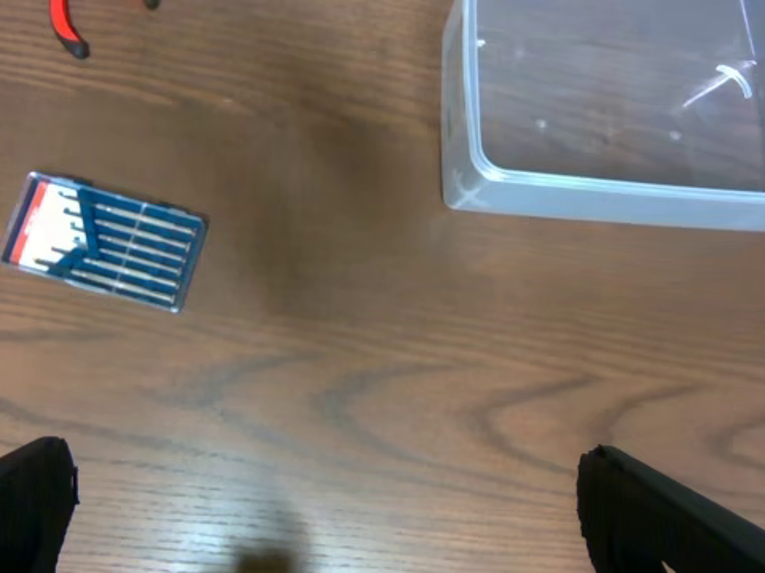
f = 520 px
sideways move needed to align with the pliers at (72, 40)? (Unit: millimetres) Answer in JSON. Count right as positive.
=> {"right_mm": -195}
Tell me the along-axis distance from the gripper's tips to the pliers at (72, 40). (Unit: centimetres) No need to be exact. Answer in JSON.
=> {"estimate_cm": 36}
